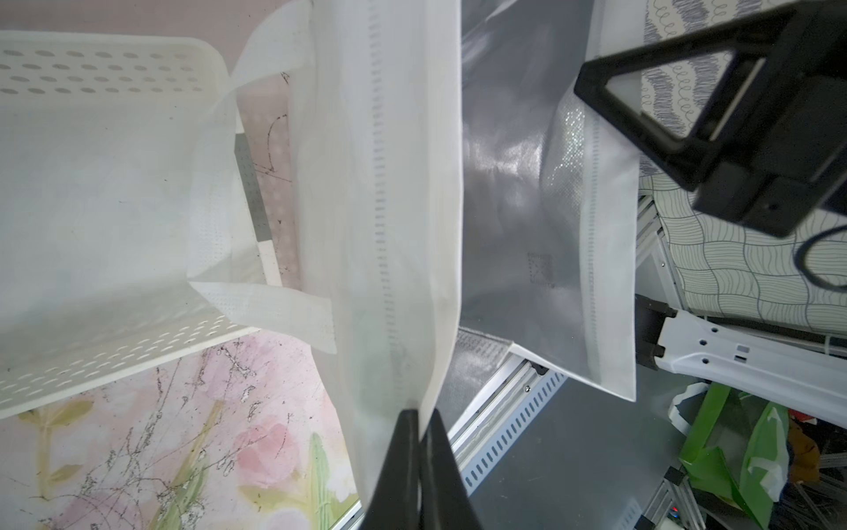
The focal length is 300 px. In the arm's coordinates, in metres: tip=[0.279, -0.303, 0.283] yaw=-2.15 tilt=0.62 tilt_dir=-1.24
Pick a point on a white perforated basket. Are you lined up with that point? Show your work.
White perforated basket: at (115, 183)
Going straight down, the gripper lands at: (323, 307)
Error right in the image ~ -0.179 m
Error up in the image ~ 0.115 m
Image right, in the arm's axes = (cos(yaw), sin(yaw)) = (cos(-2.15), sin(-2.15)) = (-0.547, -0.837)
Image up, in the arm's axes = (-sin(yaw), cos(yaw)) = (0.837, -0.547)
Move = error right * image right + error up * image up = -0.179 * (-0.547, -0.837) + 0.115 * (0.837, -0.547) = (0.194, 0.087) m
Target = tip + move = (0.279, -0.303) + (0.194, 0.087) = (0.473, -0.216) m
Length of the move = sqrt(0.194**2 + 0.087**2) = 0.213 m
Lined up (within 0.02 m)? 0.213 >= 0.02, so no
